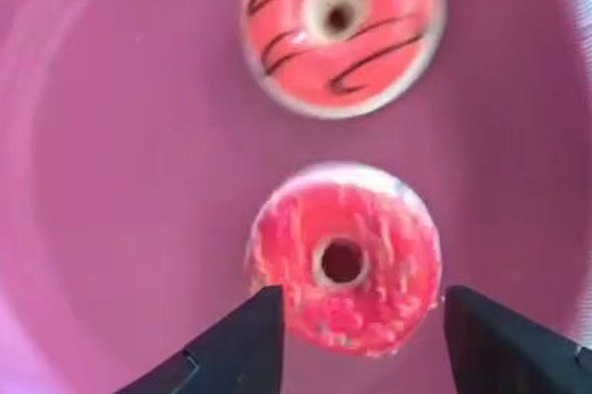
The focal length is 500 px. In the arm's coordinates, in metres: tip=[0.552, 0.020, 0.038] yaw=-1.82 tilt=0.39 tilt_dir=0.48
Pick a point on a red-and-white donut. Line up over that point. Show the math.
Red-and-white donut: pixel (341, 12)
Going straight down, the gripper lands at: (375, 309)
Error right in the picture: about -0.010 m
Error up in the picture: about 0.070 m
Picture right, in the arm's axes = (cos(yaw), sin(yaw)) = (cos(-1.82), sin(-1.82)) = (-0.247, -0.969)
Picture up, in the arm's axes = (-sin(yaw), cos(yaw)) = (0.969, -0.247)
Move = error right * picture right + error up * picture up = -0.010 * (-0.247, -0.969) + 0.070 * (0.969, -0.247) = (0.070, -0.008) m
Goal = tip + move = (0.552, 0.020) + (0.070, -0.008) = (0.622, 0.012) m
Length of the move = sqrt(0.070^2 + (-0.008)^2) = 0.070 m
Lined up to begin with (within 0.02 m)? 0.070 >= 0.02, so no
